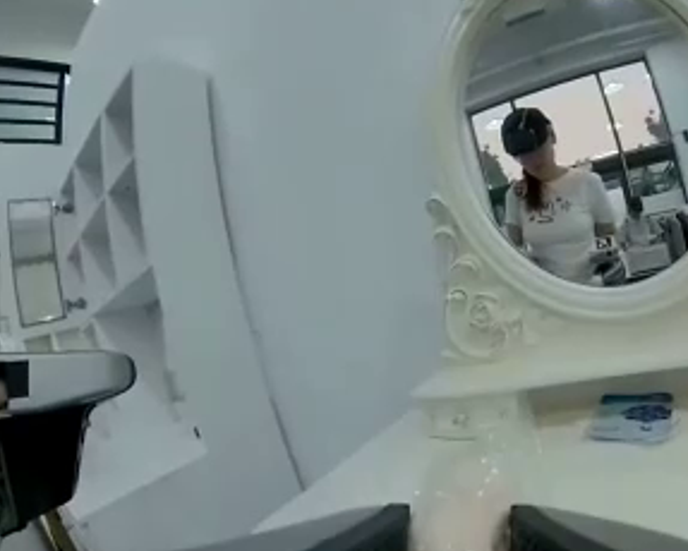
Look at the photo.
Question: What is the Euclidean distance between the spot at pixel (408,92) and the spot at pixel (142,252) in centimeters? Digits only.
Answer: 96

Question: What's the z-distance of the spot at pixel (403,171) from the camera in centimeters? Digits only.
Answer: 72

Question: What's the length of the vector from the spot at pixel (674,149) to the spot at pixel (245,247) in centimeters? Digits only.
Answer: 105

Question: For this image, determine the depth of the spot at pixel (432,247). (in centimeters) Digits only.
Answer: 69

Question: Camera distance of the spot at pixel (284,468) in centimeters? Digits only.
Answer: 105

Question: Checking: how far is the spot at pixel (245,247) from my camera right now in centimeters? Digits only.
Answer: 109

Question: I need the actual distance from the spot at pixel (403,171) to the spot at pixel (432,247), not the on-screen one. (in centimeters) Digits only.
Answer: 17

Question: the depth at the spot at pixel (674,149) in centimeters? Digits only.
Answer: 41

